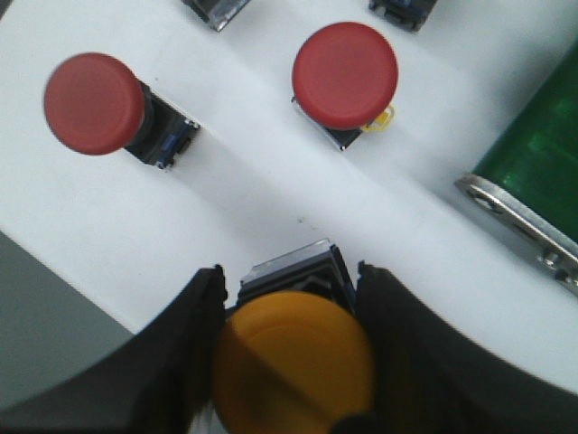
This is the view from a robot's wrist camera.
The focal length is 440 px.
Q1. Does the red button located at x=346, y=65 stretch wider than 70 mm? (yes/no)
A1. no

